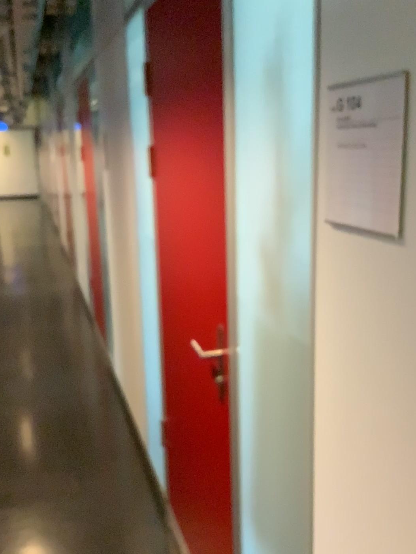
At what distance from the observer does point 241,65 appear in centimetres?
144

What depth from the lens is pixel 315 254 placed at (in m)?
1.12

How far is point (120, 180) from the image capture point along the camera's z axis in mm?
3178

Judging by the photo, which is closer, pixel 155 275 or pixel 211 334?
pixel 211 334

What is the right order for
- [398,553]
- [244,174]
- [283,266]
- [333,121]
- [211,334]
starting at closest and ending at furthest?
[398,553] → [333,121] → [283,266] → [244,174] → [211,334]

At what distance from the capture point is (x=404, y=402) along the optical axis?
2.89ft

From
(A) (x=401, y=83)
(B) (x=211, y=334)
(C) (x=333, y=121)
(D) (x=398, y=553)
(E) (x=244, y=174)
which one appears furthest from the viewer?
(B) (x=211, y=334)

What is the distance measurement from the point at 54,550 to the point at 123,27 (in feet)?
7.59

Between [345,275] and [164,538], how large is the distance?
6.67 ft

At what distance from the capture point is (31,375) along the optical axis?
15.4ft

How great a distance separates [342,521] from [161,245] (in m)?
1.45

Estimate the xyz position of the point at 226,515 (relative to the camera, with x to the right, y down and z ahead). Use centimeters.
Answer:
(5, 69, 186)

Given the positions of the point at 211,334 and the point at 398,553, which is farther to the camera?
the point at 211,334

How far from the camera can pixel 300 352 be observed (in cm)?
123

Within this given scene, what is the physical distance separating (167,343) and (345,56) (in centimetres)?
164

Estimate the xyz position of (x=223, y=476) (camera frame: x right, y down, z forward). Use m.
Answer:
(0.05, 0.58, 1.86)

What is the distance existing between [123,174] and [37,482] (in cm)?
158

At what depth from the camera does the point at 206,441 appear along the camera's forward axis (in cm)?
202

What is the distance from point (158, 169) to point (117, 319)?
53.7 inches

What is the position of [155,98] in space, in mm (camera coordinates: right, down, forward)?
(-179, -612, 2206)

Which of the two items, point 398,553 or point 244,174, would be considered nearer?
point 398,553

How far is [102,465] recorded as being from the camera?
10.9 ft

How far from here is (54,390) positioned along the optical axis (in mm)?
4383
